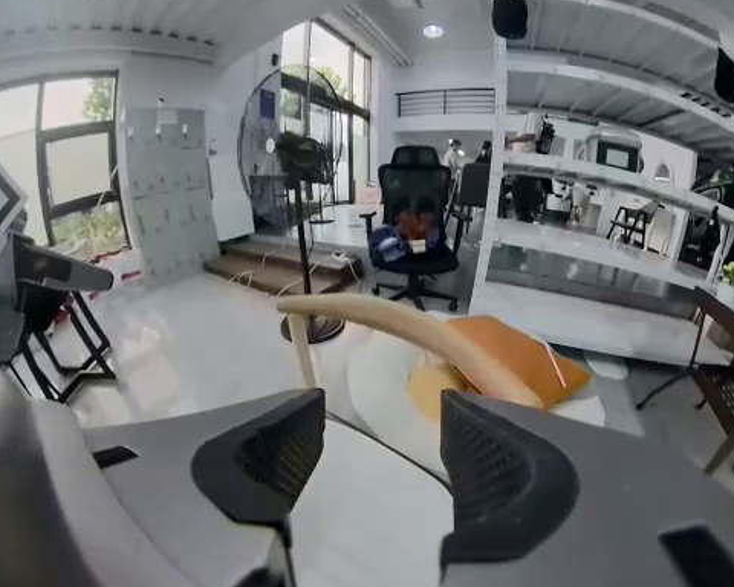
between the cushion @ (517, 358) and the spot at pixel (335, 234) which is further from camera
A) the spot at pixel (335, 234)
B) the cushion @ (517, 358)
A
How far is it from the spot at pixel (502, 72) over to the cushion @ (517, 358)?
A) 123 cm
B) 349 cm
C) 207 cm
A
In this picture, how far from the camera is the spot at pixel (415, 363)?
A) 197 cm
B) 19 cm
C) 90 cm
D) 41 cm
C
